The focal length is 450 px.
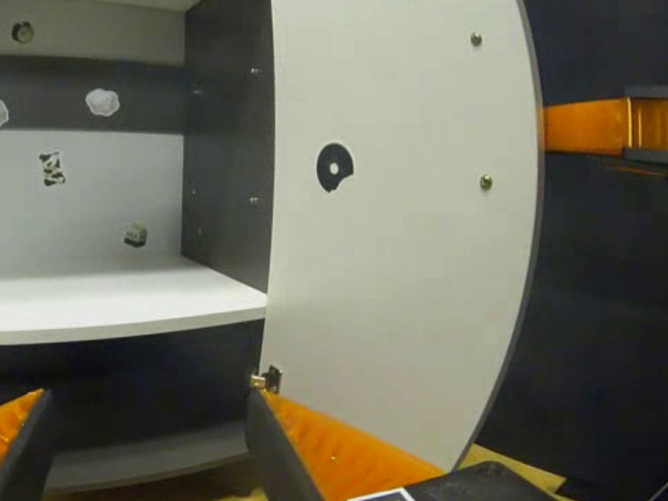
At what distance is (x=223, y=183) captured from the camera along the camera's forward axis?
1.723 ft

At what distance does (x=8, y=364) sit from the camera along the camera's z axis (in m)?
0.44

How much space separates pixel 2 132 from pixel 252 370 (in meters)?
0.47

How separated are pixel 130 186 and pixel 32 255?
18.3 cm

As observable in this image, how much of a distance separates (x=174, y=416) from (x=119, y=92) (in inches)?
19.71

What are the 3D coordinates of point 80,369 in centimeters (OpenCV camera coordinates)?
(-32.4, 19.4, 50.3)

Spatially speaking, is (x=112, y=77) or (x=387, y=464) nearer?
(x=387, y=464)

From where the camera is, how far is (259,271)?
46.8cm

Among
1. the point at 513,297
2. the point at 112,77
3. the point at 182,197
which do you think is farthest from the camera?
the point at 182,197

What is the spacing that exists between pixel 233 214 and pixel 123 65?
305 millimetres

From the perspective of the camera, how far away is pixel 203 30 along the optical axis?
0.53 m

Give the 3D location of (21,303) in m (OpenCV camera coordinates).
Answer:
(-0.264, 0.060, 0.309)

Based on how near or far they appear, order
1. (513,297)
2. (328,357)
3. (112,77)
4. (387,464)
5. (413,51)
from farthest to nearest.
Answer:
(112,77), (328,357), (413,51), (513,297), (387,464)

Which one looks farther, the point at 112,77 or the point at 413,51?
the point at 112,77

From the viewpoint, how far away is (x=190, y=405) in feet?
1.58

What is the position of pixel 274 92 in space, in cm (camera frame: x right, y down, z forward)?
(-5.2, -18.2, 42.3)

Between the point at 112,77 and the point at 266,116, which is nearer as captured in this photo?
the point at 266,116

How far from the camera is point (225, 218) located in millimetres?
527

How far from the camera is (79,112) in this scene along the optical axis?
1.631 feet

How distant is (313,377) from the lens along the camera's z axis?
362 mm

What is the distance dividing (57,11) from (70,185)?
0.30 m

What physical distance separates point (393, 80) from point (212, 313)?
10.07 inches

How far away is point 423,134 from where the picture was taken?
28.7 centimetres
